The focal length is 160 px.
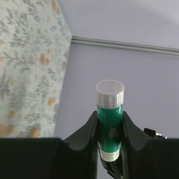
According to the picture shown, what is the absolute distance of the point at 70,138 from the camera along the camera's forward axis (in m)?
0.08

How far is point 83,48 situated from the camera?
88.9 cm

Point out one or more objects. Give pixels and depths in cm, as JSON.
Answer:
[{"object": "green glue stick", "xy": [109, 97], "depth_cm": 10.5}]

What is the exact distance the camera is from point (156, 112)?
773 mm

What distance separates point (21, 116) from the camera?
476 millimetres

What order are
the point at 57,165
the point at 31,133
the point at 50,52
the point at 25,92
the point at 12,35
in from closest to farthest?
the point at 57,165
the point at 12,35
the point at 25,92
the point at 31,133
the point at 50,52

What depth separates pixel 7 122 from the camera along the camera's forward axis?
417mm

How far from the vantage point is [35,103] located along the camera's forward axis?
55.1 centimetres

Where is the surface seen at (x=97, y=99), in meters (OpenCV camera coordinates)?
(0.006, 0.007, 0.112)

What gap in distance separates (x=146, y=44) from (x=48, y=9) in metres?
0.51

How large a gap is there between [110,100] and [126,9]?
1.945 ft

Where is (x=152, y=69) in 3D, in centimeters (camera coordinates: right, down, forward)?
(33.7, -10.4, 81.6)

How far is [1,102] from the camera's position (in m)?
0.39

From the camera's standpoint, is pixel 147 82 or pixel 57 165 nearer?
pixel 57 165

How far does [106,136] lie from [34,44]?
44.6 centimetres

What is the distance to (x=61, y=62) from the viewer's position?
0.73 meters

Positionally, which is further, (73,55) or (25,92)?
(73,55)

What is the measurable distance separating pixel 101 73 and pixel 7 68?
523 mm
